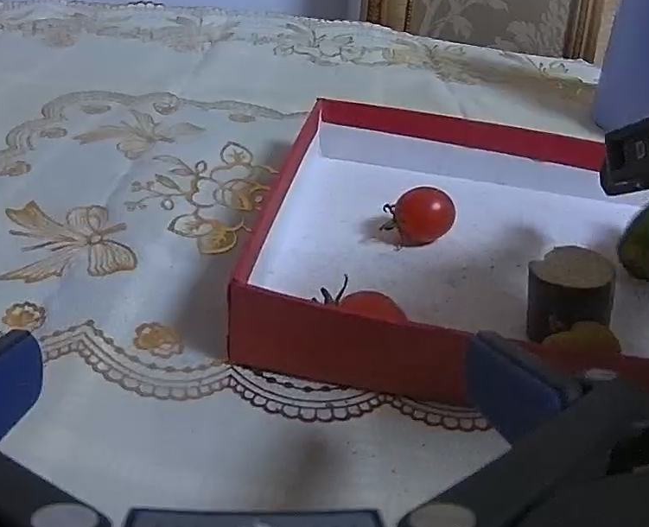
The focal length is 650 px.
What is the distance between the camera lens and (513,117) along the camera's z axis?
0.471 meters

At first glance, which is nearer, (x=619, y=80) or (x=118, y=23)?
(x=619, y=80)

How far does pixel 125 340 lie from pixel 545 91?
1.514 feet

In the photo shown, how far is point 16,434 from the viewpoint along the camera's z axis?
0.171 metres

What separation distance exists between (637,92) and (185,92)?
0.341m

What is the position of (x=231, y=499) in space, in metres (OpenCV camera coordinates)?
(-0.024, 0.065, 0.168)

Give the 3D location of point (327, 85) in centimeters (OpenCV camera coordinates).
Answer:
(0.4, -13.5, 47.8)

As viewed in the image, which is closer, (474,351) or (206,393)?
(474,351)

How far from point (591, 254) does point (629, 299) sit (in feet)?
0.179

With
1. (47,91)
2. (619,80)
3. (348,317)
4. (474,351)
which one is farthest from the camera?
(619,80)

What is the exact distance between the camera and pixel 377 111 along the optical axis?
0.347 m

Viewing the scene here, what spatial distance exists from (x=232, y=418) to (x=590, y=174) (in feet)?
0.835

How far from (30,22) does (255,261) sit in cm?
47.1

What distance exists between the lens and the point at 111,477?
16.7cm

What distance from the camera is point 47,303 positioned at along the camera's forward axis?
22.4 centimetres

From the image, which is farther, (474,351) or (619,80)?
(619,80)

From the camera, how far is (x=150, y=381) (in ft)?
0.661

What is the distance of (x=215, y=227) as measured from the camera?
0.287 m

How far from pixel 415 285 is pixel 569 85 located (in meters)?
0.411

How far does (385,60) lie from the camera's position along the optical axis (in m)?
0.562

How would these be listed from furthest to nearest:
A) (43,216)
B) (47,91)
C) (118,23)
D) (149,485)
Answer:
(118,23), (47,91), (43,216), (149,485)

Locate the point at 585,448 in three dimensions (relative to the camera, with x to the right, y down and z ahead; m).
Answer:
(0.035, 0.025, 0.079)

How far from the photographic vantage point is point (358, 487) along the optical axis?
17.7cm
